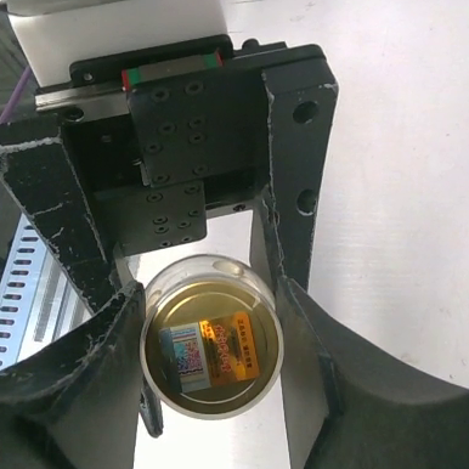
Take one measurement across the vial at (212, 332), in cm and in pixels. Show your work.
Actual size ≈ 4.6 cm
Opposite edges: (212, 255), (212, 418)
Size in the image = 418 − 255 = 163 px
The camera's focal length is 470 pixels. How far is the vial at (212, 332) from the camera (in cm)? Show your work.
Depth = focal length × actual size ÷ size in the image = 470 × 4.6 ÷ 163 = 13.3 cm
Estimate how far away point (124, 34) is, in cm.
13.6
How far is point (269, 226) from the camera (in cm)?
16.7
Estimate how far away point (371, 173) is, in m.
0.369
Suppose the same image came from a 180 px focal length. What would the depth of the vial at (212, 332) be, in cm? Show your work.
Depth = focal length × actual size ÷ size in the image = 180 × 4.6 ÷ 163 = 5.1 cm
